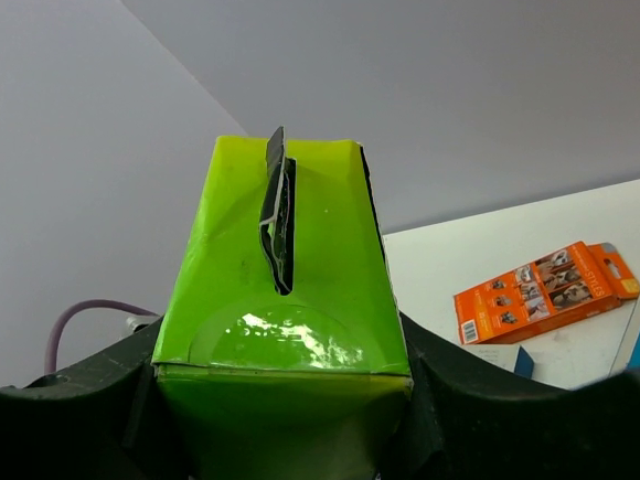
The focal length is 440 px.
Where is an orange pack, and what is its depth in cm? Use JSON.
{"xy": [580, 280], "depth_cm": 49.0}
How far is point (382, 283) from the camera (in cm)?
9.9
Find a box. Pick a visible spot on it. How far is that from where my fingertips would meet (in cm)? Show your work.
Where the fingertips would meet: at (277, 294), depth ≈ 14.9 cm
Box: at (281, 362), depth ≈ 8.2 cm
Forward = object depth − fingertip depth = 8.2 − 14.9 = -6.7 cm
Right of the fingertips ≈ 0.2 cm
Down from the fingertips ≈ 0.4 cm
Total distance = √(forward² + right² + down²) = √((-6.7)² + 0.2² + 0.4²) = 6.7 cm
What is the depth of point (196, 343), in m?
0.085
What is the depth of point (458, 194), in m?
0.757
